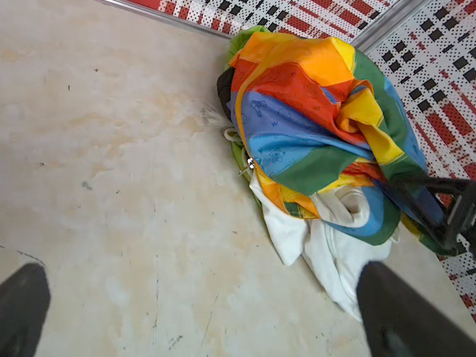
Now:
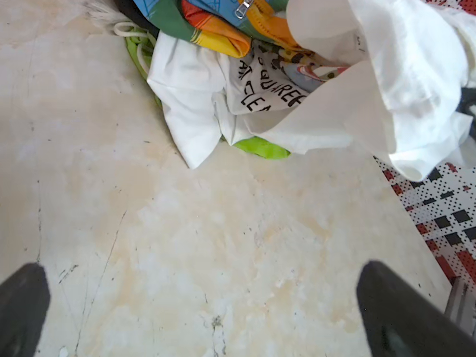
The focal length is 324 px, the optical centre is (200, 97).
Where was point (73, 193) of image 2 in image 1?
[181, 270]
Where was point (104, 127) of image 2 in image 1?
[203, 215]
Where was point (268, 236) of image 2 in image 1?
[339, 345]
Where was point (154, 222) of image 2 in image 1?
[240, 309]
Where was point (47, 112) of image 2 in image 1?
[164, 198]
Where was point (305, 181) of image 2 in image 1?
hidden
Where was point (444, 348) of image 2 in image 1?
on the gripper
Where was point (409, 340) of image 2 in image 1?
on the gripper
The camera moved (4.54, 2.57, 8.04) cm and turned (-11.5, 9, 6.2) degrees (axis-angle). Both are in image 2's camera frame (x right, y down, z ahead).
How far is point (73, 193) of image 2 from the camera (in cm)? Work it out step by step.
In image 1: (181, 270)
Lens distortion: small, but non-square pixels can throw off triangulation
Depth by eye ≈ 26.4 cm
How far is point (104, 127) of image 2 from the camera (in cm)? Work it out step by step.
In image 1: (203, 215)
Lens distortion: small, but non-square pixels can throw off triangulation
Depth by eye ≈ 31.3 cm
